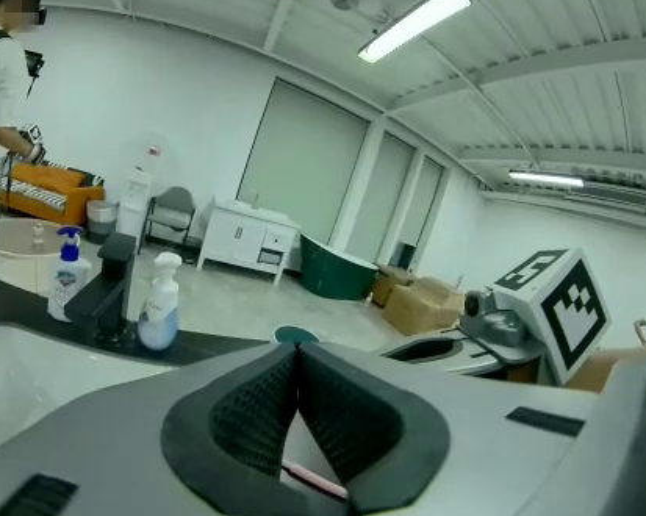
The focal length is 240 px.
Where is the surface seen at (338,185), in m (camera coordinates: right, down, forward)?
(0.253, -1.112, 3.531)

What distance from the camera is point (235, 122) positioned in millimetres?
2555

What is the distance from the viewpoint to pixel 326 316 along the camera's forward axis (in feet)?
8.692

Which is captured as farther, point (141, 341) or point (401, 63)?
point (401, 63)

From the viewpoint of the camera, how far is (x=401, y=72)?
7.801 feet

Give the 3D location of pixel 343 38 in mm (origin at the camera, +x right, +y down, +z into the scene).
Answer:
(300, -2396, 1981)

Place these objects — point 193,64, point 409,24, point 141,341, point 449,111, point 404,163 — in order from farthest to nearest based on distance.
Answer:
point 404,163, point 449,111, point 193,64, point 409,24, point 141,341

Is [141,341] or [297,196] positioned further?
[297,196]

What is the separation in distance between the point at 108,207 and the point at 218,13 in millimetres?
2598

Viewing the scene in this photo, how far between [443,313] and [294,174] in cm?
273.1

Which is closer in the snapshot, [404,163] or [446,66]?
[446,66]

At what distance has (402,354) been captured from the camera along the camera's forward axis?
7.69 inches

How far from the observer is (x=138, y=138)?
2108mm

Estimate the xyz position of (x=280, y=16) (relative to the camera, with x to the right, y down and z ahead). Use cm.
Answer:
(-33.3, -228.7, 155.5)

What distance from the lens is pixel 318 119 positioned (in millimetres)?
3054

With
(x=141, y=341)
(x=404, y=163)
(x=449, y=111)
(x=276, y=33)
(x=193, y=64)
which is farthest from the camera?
(x=404, y=163)

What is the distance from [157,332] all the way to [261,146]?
303.2cm

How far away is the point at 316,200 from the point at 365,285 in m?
1.425

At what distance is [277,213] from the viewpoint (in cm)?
310.3

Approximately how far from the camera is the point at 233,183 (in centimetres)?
280.0

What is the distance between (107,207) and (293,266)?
8.115ft

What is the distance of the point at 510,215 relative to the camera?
4313mm

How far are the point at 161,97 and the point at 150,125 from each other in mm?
380
